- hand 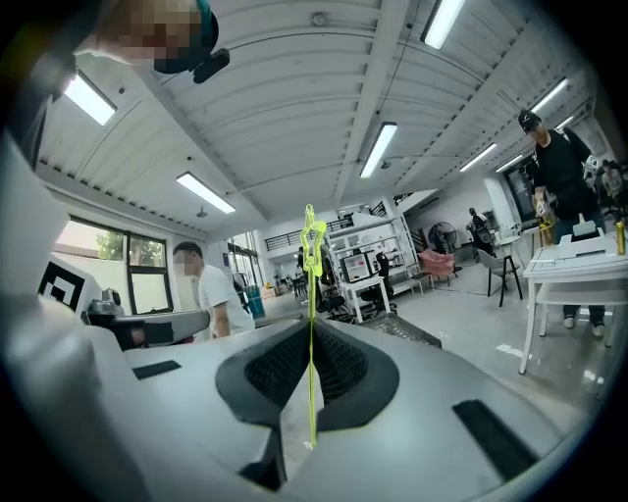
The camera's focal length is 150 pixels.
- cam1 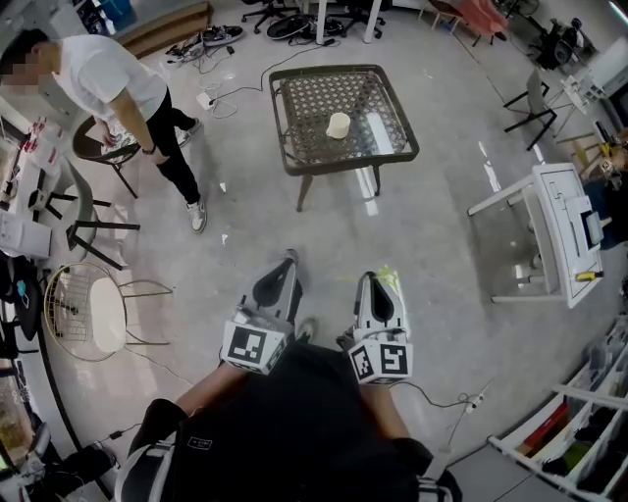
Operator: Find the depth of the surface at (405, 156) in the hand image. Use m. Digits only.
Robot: 2.31
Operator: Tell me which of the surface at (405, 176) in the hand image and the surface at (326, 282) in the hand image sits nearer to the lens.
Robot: surface at (405, 176) in the hand image
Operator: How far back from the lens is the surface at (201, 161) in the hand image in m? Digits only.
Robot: 1.43
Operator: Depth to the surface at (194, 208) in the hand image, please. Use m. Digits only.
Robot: 2.36
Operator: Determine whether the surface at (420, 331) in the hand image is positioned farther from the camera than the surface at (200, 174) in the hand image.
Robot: No
